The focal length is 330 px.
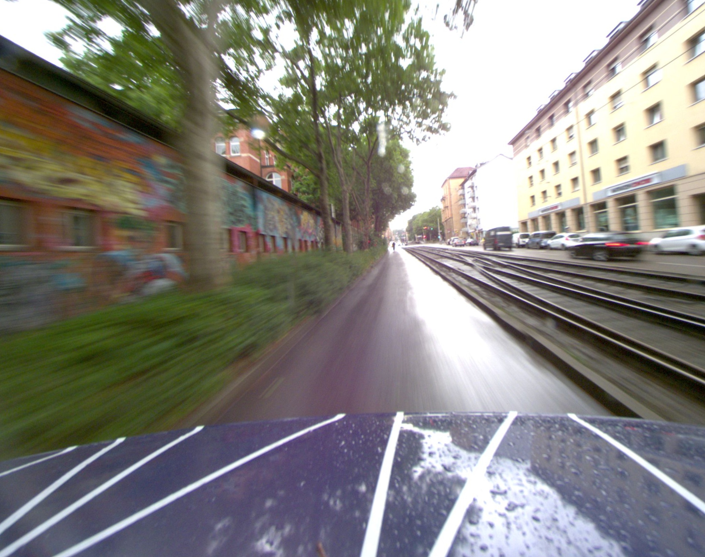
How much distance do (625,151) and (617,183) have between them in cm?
270

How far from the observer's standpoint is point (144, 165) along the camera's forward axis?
9.65 meters

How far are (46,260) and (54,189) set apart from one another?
141 cm

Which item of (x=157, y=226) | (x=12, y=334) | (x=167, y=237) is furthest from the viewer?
(x=167, y=237)

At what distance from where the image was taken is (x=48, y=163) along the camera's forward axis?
23.7ft

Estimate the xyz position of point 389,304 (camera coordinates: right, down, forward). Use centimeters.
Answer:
(107, 67, 890)

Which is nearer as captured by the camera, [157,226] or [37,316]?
[37,316]

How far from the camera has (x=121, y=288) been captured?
8.88 metres

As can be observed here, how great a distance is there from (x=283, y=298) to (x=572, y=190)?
3687cm

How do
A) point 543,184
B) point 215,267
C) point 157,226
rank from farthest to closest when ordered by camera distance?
1. point 543,184
2. point 157,226
3. point 215,267

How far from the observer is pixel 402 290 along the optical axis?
1120 cm

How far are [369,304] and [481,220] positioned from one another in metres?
73.2

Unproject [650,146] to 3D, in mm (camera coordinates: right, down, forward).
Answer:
(22116, -9657, 20915)

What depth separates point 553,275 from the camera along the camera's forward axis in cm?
1183

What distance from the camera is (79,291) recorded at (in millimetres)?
7880

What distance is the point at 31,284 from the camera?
6.93m

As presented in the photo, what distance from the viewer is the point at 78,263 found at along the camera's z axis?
7.82m

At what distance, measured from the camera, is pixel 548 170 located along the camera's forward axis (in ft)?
122

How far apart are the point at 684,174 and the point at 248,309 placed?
90.6 ft

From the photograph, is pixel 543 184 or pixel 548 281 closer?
pixel 548 281

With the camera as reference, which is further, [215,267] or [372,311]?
[372,311]

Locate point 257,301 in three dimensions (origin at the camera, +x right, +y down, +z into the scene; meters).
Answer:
(-1.56, 0.38, 6.18)

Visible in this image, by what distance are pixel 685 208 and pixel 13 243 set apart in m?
30.6
